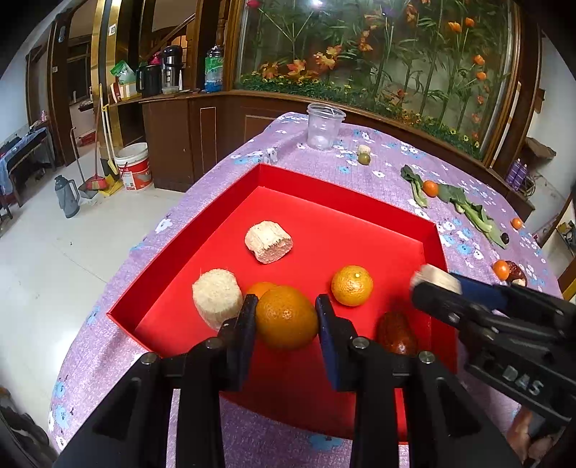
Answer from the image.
The front-to-back separation from point (475, 255) back to point (112, 272) is 69.9 centimeters.
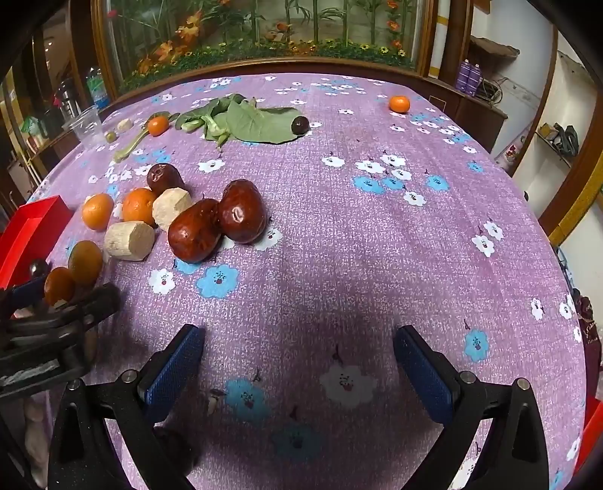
The front-to-back separation from point (271, 385) back to point (275, 225) is 5.5 centimeters.
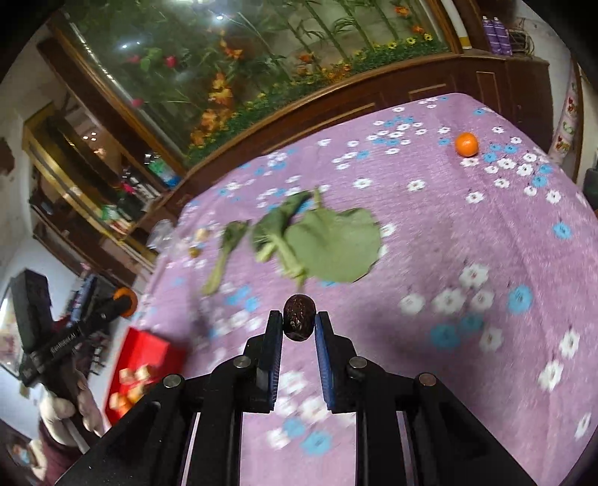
The front-to-back separation from point (302, 309) back to point (239, 187) is 43.6 centimeters.
